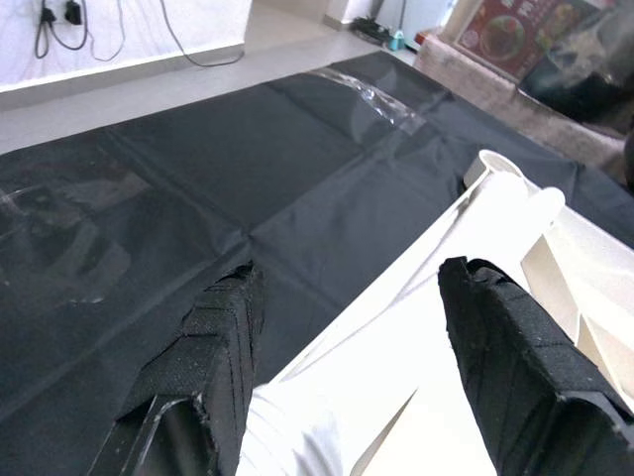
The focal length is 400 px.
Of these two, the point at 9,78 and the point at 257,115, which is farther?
the point at 9,78

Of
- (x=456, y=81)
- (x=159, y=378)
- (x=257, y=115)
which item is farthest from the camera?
(x=456, y=81)

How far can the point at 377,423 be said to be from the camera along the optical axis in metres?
0.16

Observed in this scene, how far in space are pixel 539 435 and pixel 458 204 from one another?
279mm

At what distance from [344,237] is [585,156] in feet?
2.33

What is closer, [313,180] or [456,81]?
[313,180]

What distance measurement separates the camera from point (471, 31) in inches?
35.07

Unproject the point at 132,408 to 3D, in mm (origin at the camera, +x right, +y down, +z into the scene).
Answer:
(-28, 26, 59)

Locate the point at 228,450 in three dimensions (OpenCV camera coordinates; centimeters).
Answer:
(-1.7, 3.9, 7.2)

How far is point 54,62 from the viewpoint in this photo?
1.37m

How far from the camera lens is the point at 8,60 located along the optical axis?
1.24 m

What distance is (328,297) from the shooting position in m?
0.24

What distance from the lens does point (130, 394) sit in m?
0.06

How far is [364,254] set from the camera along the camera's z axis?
277 mm

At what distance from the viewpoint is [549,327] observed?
6.9 cm

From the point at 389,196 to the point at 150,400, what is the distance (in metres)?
0.30

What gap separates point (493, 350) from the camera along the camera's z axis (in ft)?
0.25

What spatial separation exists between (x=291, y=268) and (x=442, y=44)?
87.6 centimetres

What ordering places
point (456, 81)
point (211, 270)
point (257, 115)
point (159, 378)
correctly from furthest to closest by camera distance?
1. point (456, 81)
2. point (257, 115)
3. point (211, 270)
4. point (159, 378)

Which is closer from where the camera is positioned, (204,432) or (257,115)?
(204,432)

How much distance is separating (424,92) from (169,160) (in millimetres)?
438

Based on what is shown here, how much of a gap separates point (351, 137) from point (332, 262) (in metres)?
0.18

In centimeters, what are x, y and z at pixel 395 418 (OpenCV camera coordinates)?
(3.3, 7.9, 17.0)
